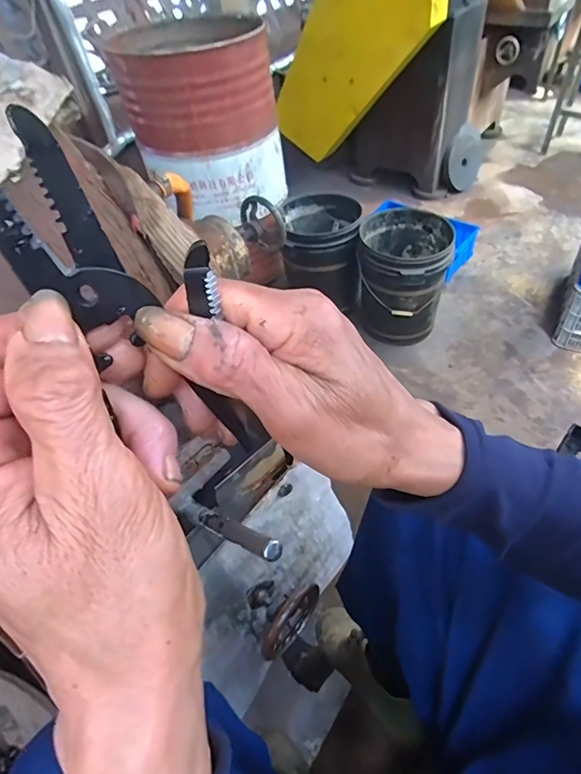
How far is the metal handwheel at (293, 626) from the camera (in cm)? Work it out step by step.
Endpoints: (312, 584), (266, 660)
Physical size ≈ 12.4 cm
Apparent size = sqrt((312 - 266)^2 + (660 - 584)^2) = 89 px
Focal length ≈ 460 px
Depth = focal length * physical size / apparent size = 460 * 12.4 / 89 = 64.1 cm
